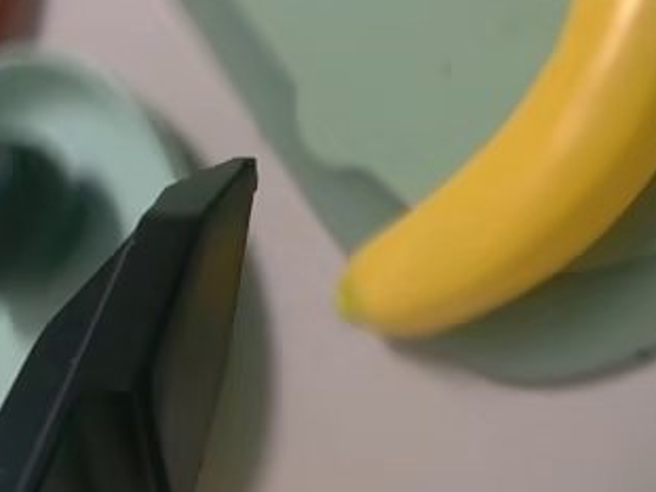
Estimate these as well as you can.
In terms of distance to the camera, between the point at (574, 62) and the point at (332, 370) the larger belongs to the point at (332, 370).
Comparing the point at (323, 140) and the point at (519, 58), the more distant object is the point at (323, 140).
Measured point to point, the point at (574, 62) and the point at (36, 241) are 21 centimetres apart.
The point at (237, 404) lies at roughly 31 centimetres from the camera.
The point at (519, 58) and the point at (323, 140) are 7 centimetres apart.
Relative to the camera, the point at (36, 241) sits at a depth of 32 centimetres.
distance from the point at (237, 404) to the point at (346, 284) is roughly 9 centimetres
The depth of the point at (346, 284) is 24 centimetres.
